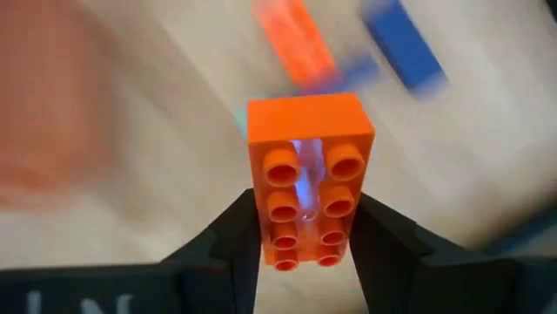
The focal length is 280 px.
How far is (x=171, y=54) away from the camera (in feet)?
0.74

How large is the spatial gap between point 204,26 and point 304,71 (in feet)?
0.29

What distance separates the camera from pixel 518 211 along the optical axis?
0.24m

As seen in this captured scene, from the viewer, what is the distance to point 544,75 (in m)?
0.22

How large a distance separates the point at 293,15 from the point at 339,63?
5.2 centimetres

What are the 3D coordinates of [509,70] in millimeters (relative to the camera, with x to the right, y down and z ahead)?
(184, -67, 220)

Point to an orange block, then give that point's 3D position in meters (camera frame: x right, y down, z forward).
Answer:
(309,178), at (0.009, 0.007, 0.076)

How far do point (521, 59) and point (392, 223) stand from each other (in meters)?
0.23

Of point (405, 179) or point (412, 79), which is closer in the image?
point (412, 79)

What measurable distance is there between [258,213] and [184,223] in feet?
0.61

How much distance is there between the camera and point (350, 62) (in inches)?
8.78

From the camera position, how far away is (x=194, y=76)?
22.9 centimetres

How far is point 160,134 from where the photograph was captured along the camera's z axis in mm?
237

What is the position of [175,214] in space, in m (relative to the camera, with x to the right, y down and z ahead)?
(-0.090, 0.053, 0.247)

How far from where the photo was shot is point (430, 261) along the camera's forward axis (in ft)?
0.19

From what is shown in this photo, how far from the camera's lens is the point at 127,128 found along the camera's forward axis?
9.32 inches

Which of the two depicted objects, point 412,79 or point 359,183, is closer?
point 359,183

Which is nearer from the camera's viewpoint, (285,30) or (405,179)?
(285,30)
